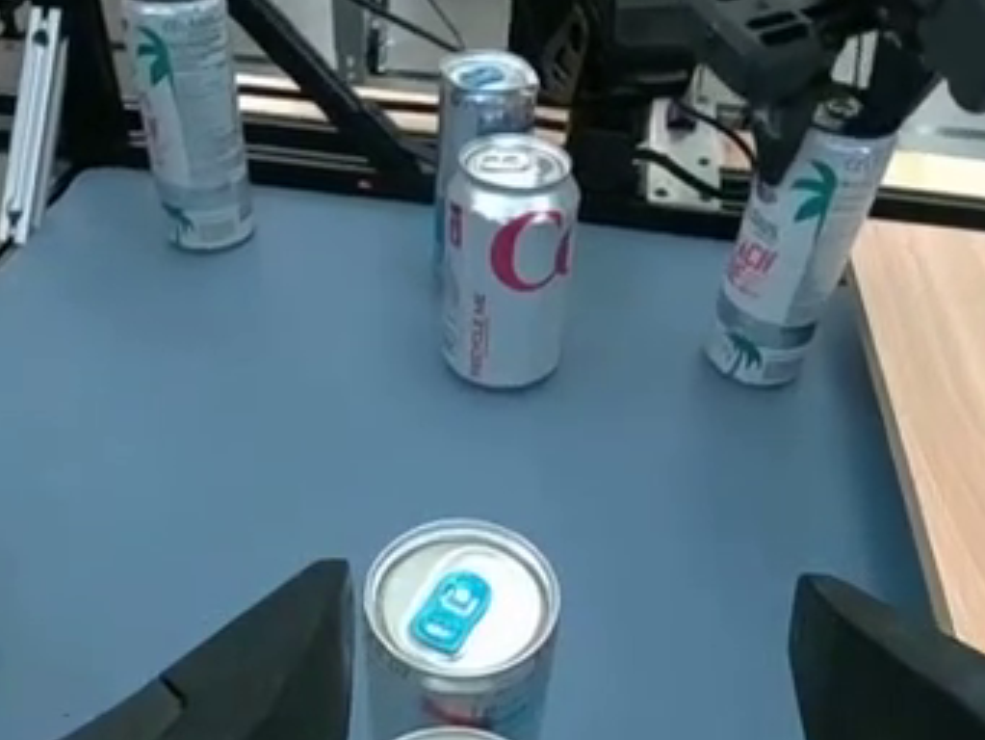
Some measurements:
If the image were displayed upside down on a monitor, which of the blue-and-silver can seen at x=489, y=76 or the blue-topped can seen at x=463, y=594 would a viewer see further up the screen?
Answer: the blue-topped can
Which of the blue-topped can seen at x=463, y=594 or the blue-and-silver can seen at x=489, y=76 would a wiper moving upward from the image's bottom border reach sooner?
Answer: the blue-topped can
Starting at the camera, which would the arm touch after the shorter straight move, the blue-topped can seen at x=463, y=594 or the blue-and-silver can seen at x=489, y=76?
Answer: the blue-topped can
